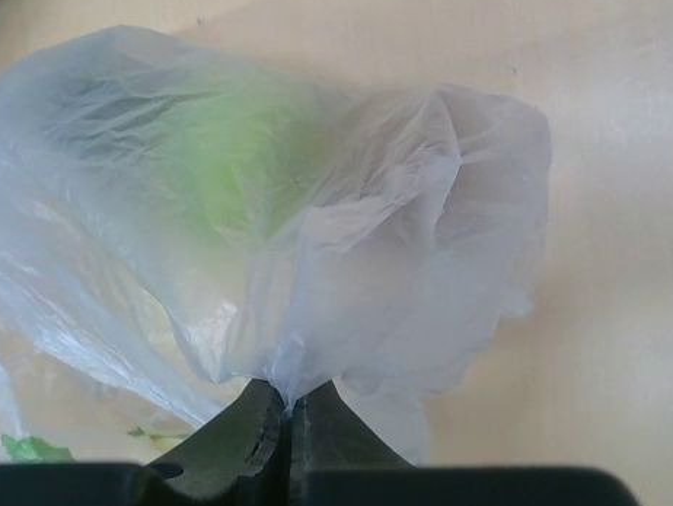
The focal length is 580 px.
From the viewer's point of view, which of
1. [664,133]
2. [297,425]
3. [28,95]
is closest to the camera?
[297,425]

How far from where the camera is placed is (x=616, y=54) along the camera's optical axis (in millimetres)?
264

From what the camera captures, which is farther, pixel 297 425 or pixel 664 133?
pixel 664 133

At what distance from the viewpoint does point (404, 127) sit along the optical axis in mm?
279

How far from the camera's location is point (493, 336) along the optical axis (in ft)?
0.900

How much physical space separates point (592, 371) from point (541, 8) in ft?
0.561

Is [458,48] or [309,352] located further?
[458,48]

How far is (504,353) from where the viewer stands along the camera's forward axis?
28.6 cm

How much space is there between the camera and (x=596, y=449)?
27.3 cm

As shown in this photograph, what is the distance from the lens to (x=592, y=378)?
272mm

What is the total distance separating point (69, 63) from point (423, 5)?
19.5cm

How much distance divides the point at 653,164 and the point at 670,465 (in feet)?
0.450

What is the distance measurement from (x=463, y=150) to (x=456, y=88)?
0.039 meters

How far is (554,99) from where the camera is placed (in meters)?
0.274

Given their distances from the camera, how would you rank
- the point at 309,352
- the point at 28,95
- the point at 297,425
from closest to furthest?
the point at 297,425 < the point at 309,352 < the point at 28,95

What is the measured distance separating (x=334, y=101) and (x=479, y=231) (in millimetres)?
106

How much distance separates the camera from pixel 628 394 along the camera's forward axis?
0.267 meters

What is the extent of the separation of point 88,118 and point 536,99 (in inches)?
9.35

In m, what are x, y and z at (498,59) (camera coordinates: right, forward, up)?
(0.077, 0.283, 0.092)

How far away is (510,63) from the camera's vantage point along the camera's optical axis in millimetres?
281

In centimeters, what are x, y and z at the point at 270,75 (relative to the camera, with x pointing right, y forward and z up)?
(-3.6, 31.7, 9.6)

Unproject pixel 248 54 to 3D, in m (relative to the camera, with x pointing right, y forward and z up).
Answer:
(-0.050, 0.332, 0.112)

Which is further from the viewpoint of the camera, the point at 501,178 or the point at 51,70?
the point at 51,70
